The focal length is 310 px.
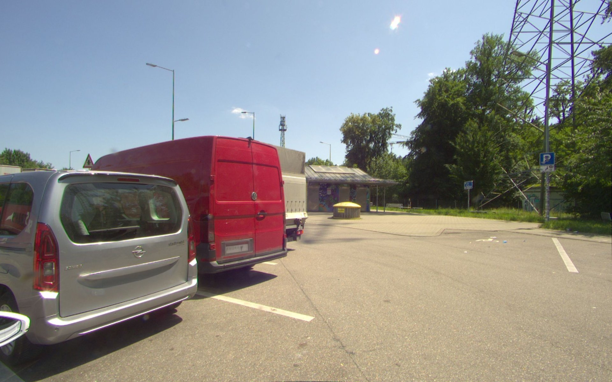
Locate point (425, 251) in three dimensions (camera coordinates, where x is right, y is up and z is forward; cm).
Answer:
(346, -153, 911)

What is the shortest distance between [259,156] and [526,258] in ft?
23.6

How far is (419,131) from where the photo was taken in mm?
52377

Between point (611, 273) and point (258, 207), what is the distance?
7.13 meters

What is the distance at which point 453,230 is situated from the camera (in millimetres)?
15278

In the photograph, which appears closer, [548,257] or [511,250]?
[548,257]

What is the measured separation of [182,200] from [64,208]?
1.32 meters

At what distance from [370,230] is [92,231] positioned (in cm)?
1326

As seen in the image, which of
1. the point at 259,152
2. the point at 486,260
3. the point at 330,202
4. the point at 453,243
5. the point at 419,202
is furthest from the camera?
the point at 419,202

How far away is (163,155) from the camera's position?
5.73m

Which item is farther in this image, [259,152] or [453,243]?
[453,243]

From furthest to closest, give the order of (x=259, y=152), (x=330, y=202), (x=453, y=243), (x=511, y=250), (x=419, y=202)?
(x=419, y=202)
(x=330, y=202)
(x=453, y=243)
(x=511, y=250)
(x=259, y=152)

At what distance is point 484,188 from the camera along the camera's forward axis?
32464mm

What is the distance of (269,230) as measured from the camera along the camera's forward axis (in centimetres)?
577

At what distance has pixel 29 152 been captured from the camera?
69.8 meters

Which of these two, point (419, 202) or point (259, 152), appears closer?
point (259, 152)

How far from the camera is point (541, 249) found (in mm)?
9513

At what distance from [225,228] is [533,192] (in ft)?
124

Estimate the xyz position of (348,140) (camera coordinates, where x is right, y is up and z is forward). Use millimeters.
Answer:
(8690, 11167, 64668)

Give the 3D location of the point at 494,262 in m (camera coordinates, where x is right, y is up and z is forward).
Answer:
(4.44, -1.50, 7.40)

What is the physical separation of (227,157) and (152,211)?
1424mm

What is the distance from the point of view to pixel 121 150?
6.69 metres

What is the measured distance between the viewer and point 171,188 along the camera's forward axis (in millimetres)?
3826
